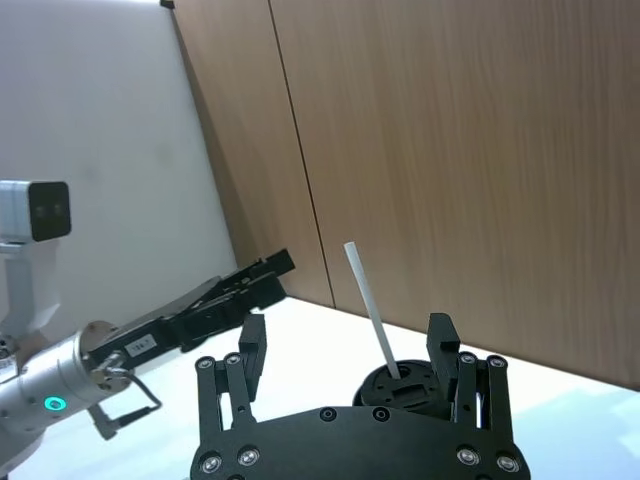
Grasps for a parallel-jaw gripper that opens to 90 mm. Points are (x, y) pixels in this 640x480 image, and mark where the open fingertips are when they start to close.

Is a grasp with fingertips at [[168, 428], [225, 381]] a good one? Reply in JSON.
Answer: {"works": false, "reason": "finger_hits_object"}

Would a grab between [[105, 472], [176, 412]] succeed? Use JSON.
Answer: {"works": true}

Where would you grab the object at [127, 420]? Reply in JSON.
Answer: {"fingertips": [[131, 435], [161, 444]]}

